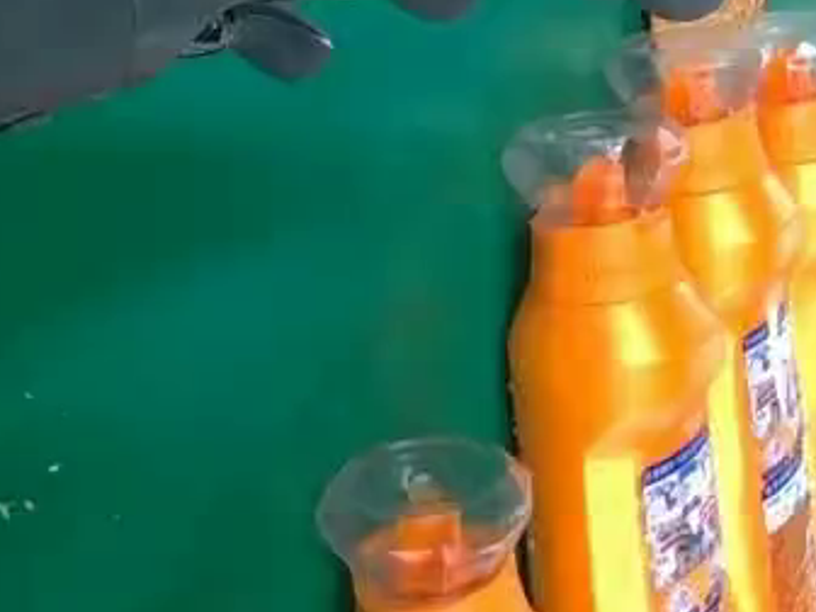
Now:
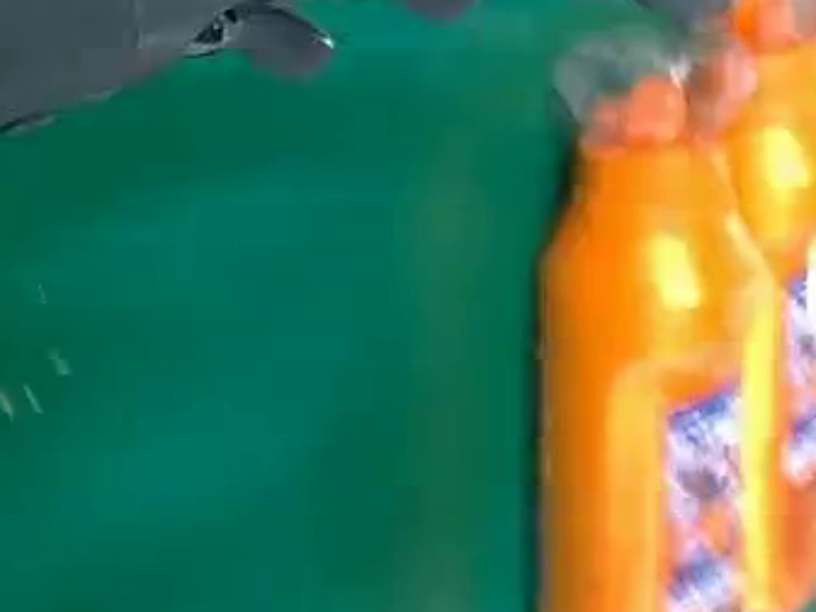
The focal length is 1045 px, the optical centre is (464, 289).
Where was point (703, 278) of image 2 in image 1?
[661, 338]
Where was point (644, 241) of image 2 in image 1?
[602, 308]
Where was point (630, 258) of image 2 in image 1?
[590, 325]
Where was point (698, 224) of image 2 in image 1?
[651, 288]
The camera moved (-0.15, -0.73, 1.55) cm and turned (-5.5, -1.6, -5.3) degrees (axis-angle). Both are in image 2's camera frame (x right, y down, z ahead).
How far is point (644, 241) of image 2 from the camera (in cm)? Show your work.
Match in image 1: (602, 308)
Lens distortion: small
With the camera's turn undone = (602, 308) rotated by (5.5, 1.6, 5.3) degrees = (634, 222)
Disparity in y = 222 − 241 = -19 px
Pixels from centre = 222 − 289 = -67 px
Depth = (focal length × move down − pixels from centre × move ahead) ÷ disparity = (1045 × (-0.73) − (-67) × 1.55) ÷ (-19) = (-762.85 − (-103.85)) ÷ (-19) = -659 ÷ (-19) = 34.7 cm
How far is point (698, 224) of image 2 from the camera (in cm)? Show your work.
Match in image 1: (651, 288)
Lens distortion: small
With the camera's turn undone = (651, 288) rotated by (5.5, 1.6, 5.3) degrees = (686, 206)
Disparity in y = 206 − 224 = -18 px
Pixels from centre = 206 − 289 = -83 px
Depth = (focal length × move down − pixels from centre × move ahead) ÷ disparity = (1045 × (-0.73) − (-83) × 1.55) ÷ (-18) = (-762.85 − (-128.65)) ÷ (-18) = -634.2 ÷ (-18) = 35.2 cm
